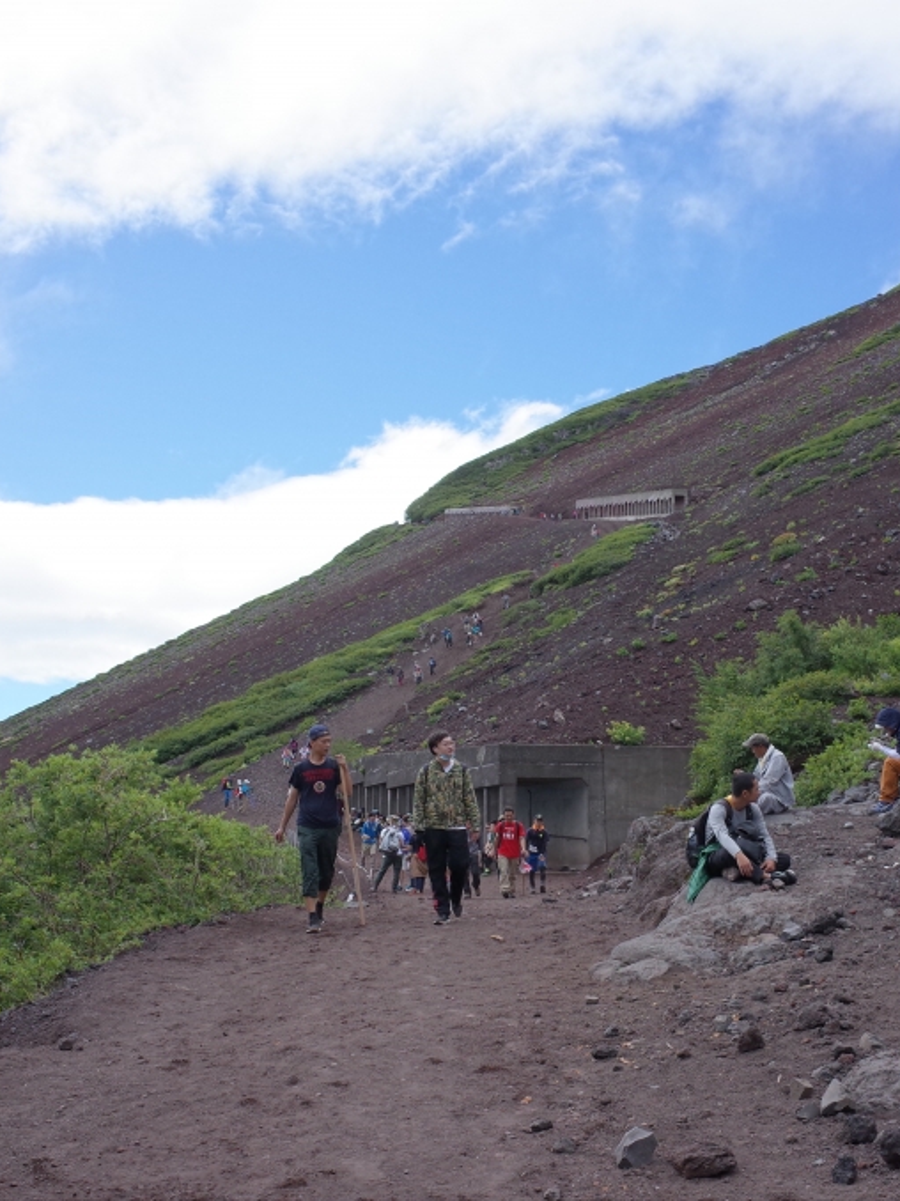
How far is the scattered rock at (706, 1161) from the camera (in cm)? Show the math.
Edge pixels: (670, 1162), (735, 1157)
True span ~ 21.3 cm
Span in pixels = sqrt((735 - 670)**2 + (1162 - 1157)**2) = 65 px
Focal length ~ 1320 px
Depth = focal length * true span / span in pixels = 1320 * 21.3 / 65 = 432.6 cm
